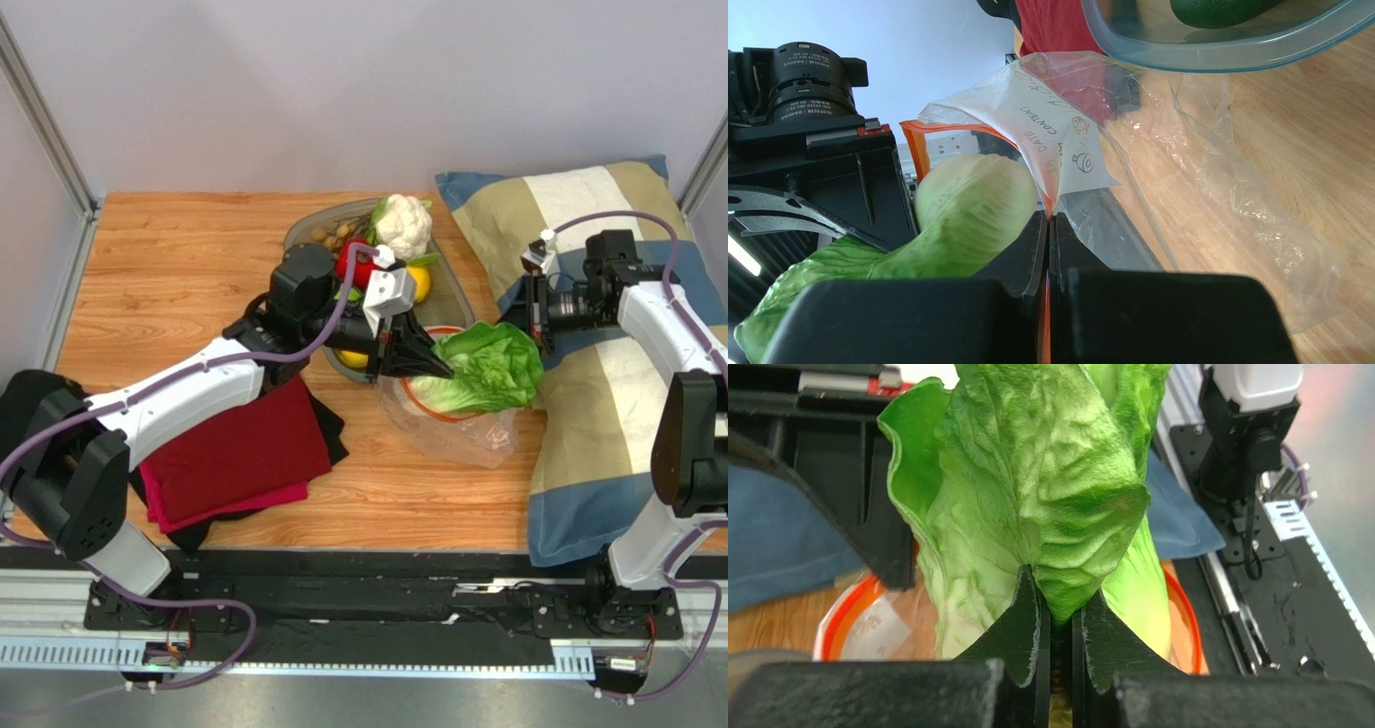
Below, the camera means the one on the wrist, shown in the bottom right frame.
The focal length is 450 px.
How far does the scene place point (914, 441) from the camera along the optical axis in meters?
0.14

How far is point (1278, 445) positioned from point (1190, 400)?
0.22 metres

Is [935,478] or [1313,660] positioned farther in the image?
[1313,660]

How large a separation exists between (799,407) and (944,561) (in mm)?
118

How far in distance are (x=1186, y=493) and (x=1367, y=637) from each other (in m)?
0.22

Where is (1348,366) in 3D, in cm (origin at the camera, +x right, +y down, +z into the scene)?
(45.4, -27.4, 64.7)

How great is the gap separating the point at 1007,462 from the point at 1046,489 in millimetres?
18

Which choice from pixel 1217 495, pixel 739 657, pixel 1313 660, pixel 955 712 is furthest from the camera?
pixel 1217 495

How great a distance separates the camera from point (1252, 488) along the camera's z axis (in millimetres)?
456

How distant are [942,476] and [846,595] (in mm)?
101

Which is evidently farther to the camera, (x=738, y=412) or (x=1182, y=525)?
(x=1182, y=525)

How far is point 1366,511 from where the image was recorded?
1.620 ft

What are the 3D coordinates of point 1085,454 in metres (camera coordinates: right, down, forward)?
(0.007, -0.019, 0.092)

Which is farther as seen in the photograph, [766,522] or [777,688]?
[766,522]

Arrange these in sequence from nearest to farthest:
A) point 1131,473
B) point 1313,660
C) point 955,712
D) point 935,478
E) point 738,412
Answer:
point 955,712 → point 1131,473 → point 935,478 → point 738,412 → point 1313,660

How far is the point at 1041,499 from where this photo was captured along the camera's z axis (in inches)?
3.79

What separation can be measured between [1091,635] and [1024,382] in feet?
0.19

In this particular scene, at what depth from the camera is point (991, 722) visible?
0.03 m

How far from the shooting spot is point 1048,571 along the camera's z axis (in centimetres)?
10.2

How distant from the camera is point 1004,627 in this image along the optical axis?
3.75 inches

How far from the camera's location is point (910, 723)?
0.03 metres

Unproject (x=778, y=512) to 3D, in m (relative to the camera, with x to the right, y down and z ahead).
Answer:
(-0.201, -0.025, 0.332)

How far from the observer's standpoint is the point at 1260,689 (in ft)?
0.11
